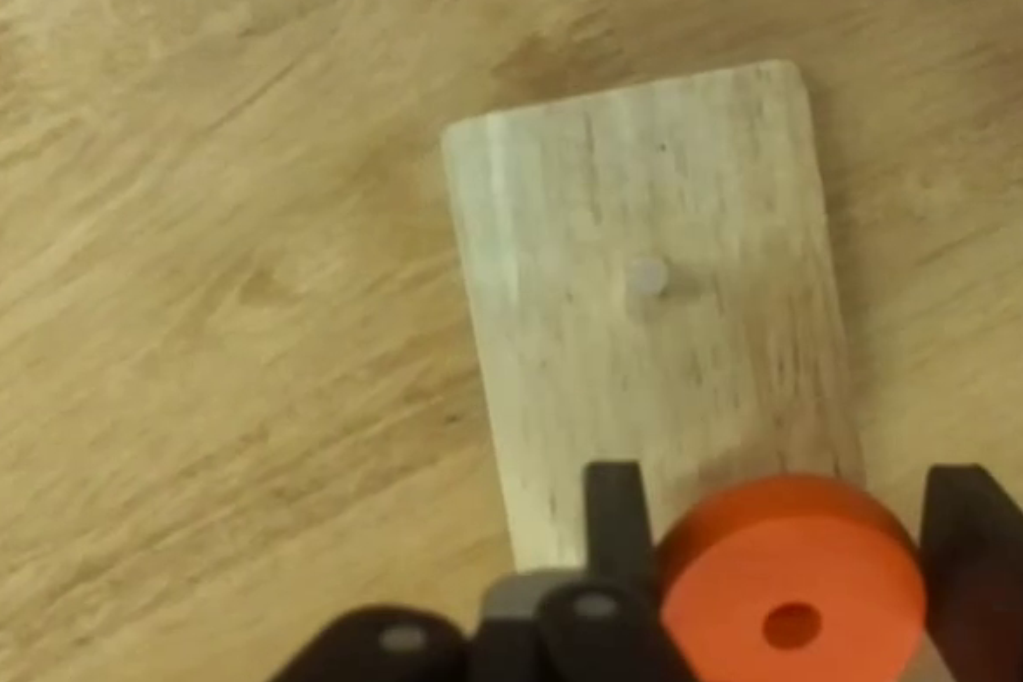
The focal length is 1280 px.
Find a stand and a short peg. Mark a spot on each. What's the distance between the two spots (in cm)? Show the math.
Stand: pixel (650, 409), depth ≈ 18.5 cm
Short peg: pixel (645, 279), depth ≈ 18.2 cm
Gap in the image plane ≈ 1.8 cm
Depth gap = 18.5 - 18.2 = 0.3 cm
Straight-line distance = sqrt(gap in the image plane^2 + depth gap^2) = sqrt(1.8^2 + 0.3^2) = 1.8 cm
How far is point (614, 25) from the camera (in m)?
0.197
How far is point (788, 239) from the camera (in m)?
0.181
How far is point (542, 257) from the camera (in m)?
0.183
